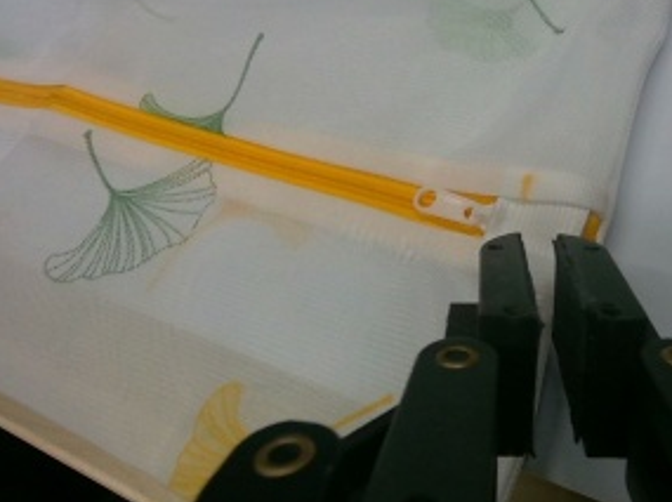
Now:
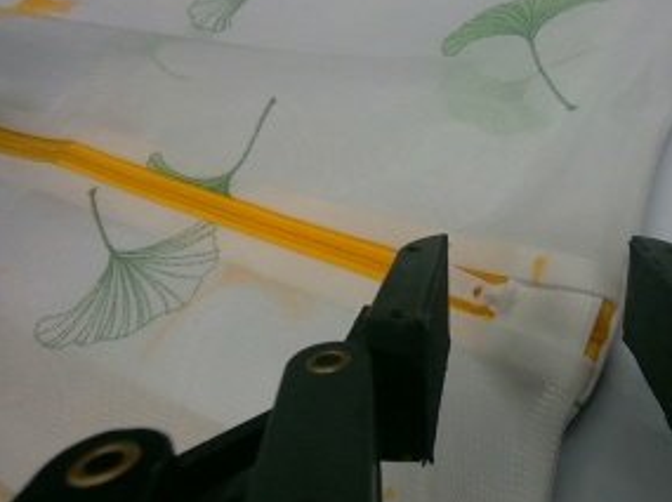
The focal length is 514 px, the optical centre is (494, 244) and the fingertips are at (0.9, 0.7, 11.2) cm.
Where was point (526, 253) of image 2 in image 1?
[515, 172]
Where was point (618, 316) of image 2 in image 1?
[605, 229]
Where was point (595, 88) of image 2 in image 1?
[583, 11]
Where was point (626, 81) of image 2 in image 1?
[614, 3]
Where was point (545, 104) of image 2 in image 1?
[533, 29]
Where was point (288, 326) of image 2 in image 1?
[286, 254]
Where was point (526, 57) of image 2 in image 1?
out of view
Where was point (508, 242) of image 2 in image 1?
[497, 163]
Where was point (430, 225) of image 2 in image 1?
[421, 152]
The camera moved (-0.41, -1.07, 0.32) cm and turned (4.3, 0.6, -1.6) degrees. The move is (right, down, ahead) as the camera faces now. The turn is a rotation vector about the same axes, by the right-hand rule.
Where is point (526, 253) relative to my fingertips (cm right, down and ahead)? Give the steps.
Match in image 1: (515, 172)
Lens distortion: small
Without the rotation = (515, 172) rotated by (-4.3, -0.6, 1.6) degrees = (511, 212)
Disparity in y = 212 - 253 = -41 px
Pixels from centre = 212 - 244 = -32 px
Depth = (focal length * move down - pixels from centre * move ahead) / disparity = (514 * (-1.07) - (-32) * 0.32) / (-41) = (-549.98 - (-10.24)) / (-41) = -539.74 / (-41) = 13.2 cm
Right of the camera = (x - centre x) * depth / focal length = (526 - 494) * 13.2 / 514 = 0.8 cm
Down from the camera = (y - centre y) * depth / focal length = (253 - 244) * 13.2 / 514 = 0.2 cm
From the fingertips = (right, down, depth) - fingertips = (0.8, 0.2, 13.2) - (0.9, 0.7, 11.2) = (-0.1, -0.5, 2.0) cm
If I closed now, would that point be between the fingertips? no
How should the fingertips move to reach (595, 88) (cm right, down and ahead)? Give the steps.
Match in image 1: (583, 11)
Lens distortion: small
Without the rotation = (583, 11) rotated by (-4.3, -0.6, 1.6) degrees = (581, 59)
Disparity in y = 59 - 88 = -29 px
Pixels from centre = 59 - 244 = -185 px
Depth = (focal length * move down - pixels from centre * move ahead) / disparity = (514 * (-1.07) - (-185) * 0.32) / (-29) = (-549.98 - (-59.2)) / (-29) = -490.78 / (-29) = 16.9 cm
Right of the camera = (x - centre x) * depth / focal length = (595 - 494) * 16.9 / 514 = 3.3 cm
Down from the camera = (y - centre y) * depth / focal length = (88 - 244) * 16.9 / 514 = -5.1 cm
From the fingertips = (right, down, depth) - fingertips = (3.3, -5.1, 16.9) - (0.9, 0.7, 11.2) = (2.4, -5.8, 5.7) cm
If I closed now, would that point be between the fingertips? no
